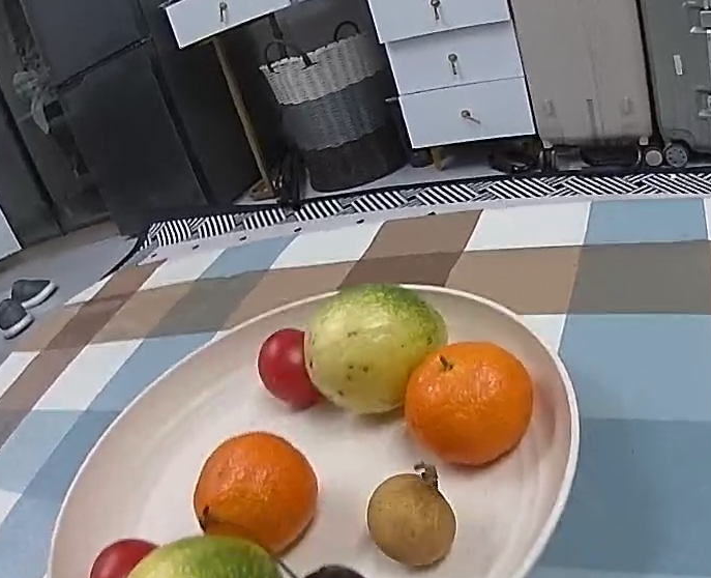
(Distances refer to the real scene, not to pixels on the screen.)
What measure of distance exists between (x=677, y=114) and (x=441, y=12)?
61.5 centimetres

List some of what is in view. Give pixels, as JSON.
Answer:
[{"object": "plate", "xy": [535, 507]}]

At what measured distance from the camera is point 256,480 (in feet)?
0.605

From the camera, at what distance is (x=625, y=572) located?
0.498 feet

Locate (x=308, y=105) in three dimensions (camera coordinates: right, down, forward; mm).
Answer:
(-143, -521, 1746)

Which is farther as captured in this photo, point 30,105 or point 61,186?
point 61,186

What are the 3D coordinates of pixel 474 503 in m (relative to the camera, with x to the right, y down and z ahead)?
(0.037, 0.067, 0.188)

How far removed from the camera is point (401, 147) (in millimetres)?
1861

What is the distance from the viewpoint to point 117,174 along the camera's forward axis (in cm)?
216.8

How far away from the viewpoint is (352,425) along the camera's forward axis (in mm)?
243

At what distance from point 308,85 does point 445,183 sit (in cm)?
47.0

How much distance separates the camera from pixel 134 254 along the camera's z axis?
6.923ft

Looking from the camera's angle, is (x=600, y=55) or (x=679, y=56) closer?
(x=679, y=56)

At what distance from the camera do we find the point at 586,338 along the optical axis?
0.247 m

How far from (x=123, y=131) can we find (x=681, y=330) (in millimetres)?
2121

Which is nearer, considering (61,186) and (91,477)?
(91,477)

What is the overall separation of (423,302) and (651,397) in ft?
0.294

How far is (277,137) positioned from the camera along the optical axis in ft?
6.962
